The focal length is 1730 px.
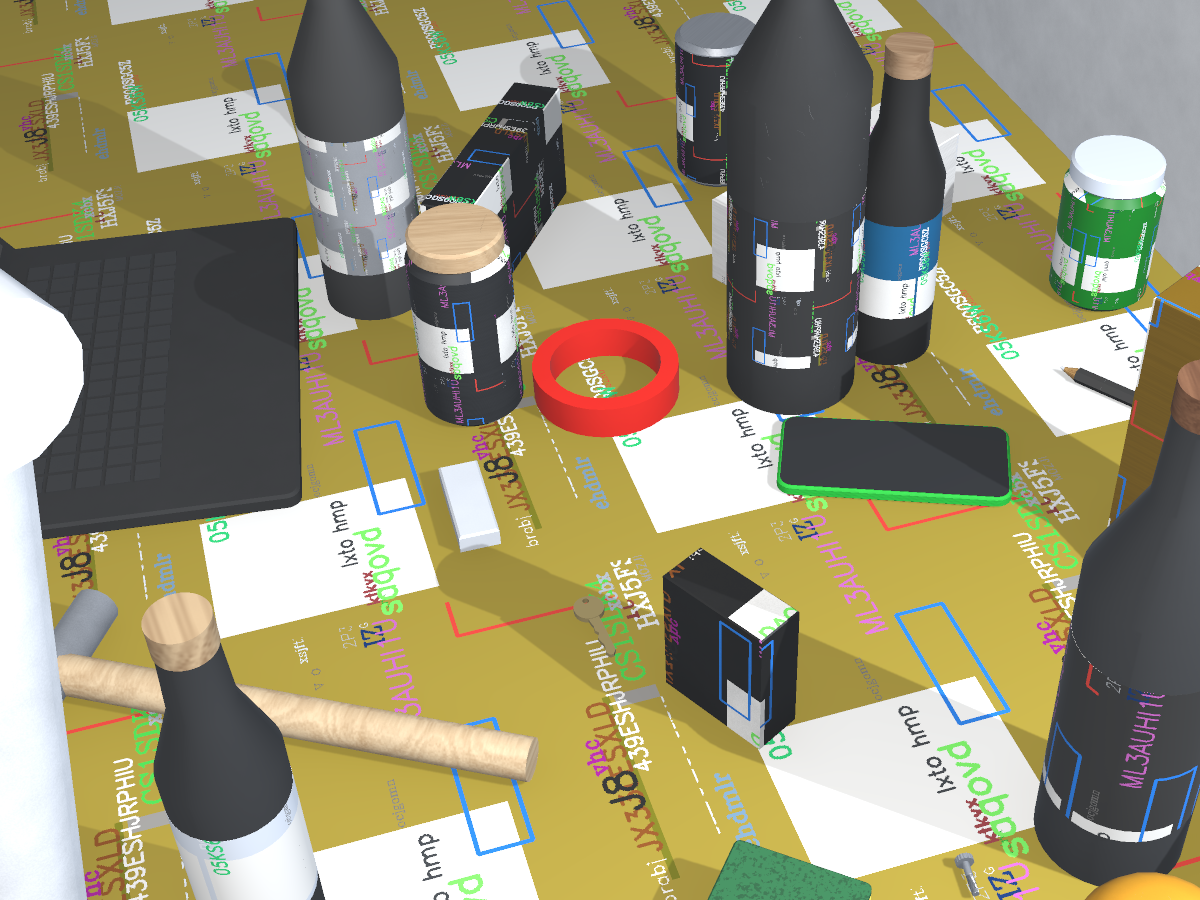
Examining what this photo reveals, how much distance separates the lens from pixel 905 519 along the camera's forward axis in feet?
3.572

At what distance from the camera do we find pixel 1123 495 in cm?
102.7

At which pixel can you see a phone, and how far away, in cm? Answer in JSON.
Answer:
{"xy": [895, 461], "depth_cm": 111.8}

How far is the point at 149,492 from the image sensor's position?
1123 mm

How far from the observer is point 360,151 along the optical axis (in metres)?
1.179

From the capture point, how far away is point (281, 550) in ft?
3.590

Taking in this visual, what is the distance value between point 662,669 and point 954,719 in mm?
167

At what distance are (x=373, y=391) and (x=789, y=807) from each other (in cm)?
44.8

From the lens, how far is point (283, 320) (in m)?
1.257

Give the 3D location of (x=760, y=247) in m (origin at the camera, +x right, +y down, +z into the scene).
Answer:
(0.101, -0.127, 1.089)

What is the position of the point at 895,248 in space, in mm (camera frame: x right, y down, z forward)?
(194, -133, 1140)

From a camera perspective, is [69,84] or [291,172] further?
[69,84]

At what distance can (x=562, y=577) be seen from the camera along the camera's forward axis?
1065mm

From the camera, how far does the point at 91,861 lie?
92.2cm

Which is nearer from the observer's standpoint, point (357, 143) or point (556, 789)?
point (556, 789)

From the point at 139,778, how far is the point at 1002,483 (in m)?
0.552

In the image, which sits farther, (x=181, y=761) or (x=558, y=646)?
(x=558, y=646)

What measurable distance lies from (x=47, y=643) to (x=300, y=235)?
78.8cm

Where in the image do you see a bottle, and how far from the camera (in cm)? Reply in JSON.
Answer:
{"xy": [223, 768], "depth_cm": 76.6}
